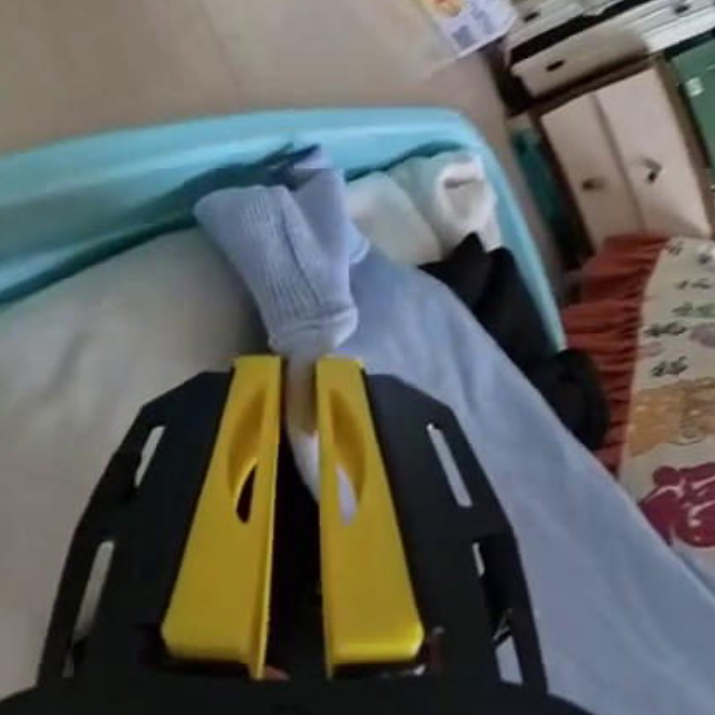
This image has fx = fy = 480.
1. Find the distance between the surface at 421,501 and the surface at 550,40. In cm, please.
Roughly 172.6 centimetres in a straight line.
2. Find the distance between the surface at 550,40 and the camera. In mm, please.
Roughly 1306 millimetres from the viewpoint.
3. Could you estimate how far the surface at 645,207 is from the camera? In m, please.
The surface at 645,207 sits about 1.328 metres away.
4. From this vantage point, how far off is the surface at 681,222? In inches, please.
Somewhere near 50.5 inches.
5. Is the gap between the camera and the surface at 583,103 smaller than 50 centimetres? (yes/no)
no
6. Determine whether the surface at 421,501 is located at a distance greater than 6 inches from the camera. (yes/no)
no
